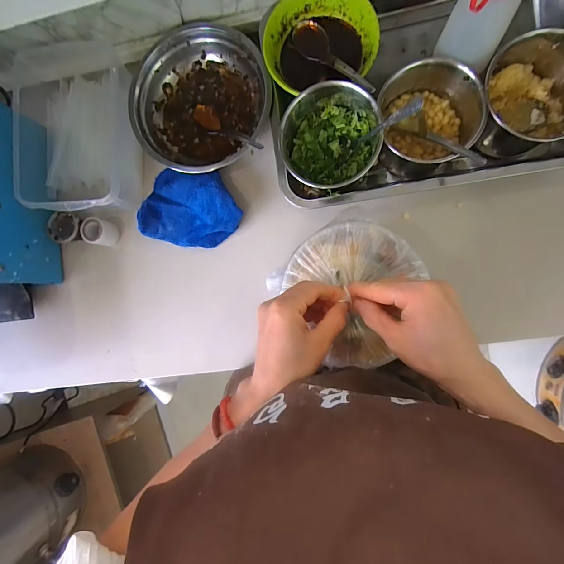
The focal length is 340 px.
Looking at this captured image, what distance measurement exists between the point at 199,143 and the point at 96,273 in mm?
264

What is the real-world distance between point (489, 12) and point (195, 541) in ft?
1.692

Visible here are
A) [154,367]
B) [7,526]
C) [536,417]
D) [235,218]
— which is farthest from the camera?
[7,526]

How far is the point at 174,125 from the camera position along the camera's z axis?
51.2 cm

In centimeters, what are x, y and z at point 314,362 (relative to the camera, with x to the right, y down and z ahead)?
(2.7, 6.7, 27.8)

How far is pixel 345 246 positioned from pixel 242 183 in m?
0.233

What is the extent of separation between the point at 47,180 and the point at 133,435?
118.3 centimetres

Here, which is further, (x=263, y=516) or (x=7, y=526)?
(x=7, y=526)

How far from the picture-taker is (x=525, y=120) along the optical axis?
43.2 cm

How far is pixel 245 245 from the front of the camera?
515 mm

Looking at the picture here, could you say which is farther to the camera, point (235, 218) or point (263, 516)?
point (235, 218)

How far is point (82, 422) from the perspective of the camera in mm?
1046

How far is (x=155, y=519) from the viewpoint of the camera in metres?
0.177

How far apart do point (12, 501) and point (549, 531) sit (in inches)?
46.74

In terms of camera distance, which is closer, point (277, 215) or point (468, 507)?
point (468, 507)

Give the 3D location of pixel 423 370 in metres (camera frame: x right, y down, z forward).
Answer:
(0.107, 0.067, 0.254)

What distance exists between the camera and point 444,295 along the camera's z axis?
254mm

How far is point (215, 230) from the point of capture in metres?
0.482

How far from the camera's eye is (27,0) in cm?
21.2

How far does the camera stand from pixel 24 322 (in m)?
0.538

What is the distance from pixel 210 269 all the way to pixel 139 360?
0.598 feet

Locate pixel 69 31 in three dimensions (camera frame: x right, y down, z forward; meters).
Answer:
(-0.291, -0.343, 0.460)

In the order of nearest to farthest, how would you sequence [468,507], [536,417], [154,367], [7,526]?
[468,507], [536,417], [154,367], [7,526]
